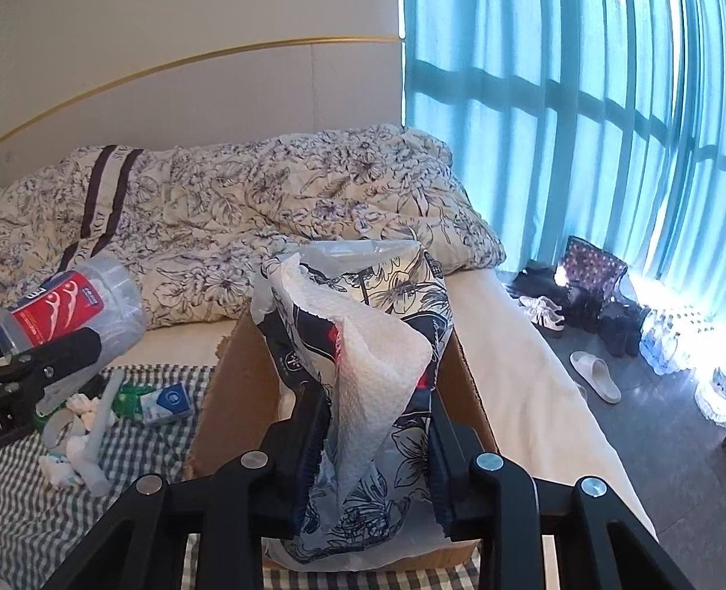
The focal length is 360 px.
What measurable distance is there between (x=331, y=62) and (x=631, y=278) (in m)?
1.921

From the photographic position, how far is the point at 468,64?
1161 mm

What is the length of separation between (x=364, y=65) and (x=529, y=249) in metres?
1.182

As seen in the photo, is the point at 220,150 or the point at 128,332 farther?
the point at 220,150

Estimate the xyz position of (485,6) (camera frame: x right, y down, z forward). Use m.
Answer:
(0.481, -1.160, 1.012)

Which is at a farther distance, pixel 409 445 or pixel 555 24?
pixel 555 24

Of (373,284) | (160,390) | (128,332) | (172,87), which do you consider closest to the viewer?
(373,284)

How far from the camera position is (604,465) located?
329mm

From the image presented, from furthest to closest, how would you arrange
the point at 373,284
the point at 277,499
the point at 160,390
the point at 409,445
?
the point at 160,390, the point at 373,284, the point at 409,445, the point at 277,499

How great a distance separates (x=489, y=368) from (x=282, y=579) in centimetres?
38.6

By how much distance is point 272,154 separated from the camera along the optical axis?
0.855 meters

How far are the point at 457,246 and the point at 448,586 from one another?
1.792 feet

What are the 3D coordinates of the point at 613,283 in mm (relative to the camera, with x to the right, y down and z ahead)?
(1319, -69, 1543)

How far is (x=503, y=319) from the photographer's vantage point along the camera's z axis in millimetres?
577

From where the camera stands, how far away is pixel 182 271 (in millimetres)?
638

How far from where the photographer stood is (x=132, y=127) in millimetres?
1082

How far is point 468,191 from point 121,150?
54.32 inches

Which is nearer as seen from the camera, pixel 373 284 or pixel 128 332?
pixel 373 284

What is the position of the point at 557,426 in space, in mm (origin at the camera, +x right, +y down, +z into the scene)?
(251, 170, 389)

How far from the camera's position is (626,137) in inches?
51.52

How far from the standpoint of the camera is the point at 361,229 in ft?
2.142

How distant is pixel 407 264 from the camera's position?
5.21 inches

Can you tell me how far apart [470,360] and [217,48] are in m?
1.313
